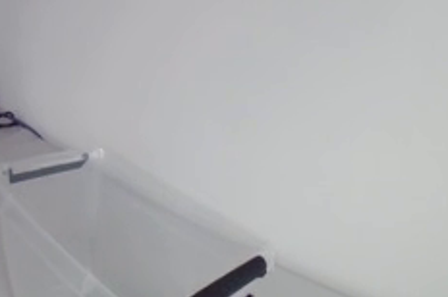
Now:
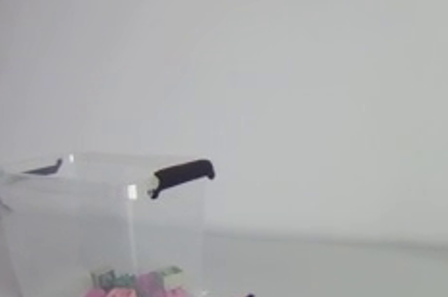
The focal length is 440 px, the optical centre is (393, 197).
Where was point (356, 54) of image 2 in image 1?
out of view
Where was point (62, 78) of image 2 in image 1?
[126, 17]
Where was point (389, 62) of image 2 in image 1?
out of view
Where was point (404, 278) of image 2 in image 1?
out of view
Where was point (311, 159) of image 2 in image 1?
[384, 218]
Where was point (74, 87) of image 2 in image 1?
[136, 33]
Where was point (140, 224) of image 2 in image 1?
out of view
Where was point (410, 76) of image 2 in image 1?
out of view
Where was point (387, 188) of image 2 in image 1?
out of view
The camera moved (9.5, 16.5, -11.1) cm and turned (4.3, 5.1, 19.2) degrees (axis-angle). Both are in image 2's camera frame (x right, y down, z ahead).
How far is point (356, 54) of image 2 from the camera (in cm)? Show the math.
In image 1: out of view, so can't triangulate
Depth by eye ≈ 74.8 cm
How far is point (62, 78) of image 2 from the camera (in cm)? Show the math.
In image 1: (126, 17)
Lens distortion: too large to triangulate
Depth by eye ≈ 73.6 cm
